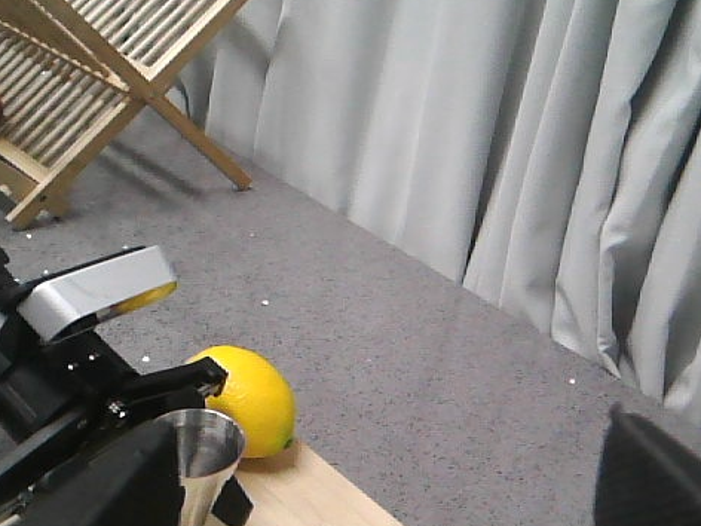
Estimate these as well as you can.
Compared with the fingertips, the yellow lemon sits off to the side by 8.8 centimetres left.
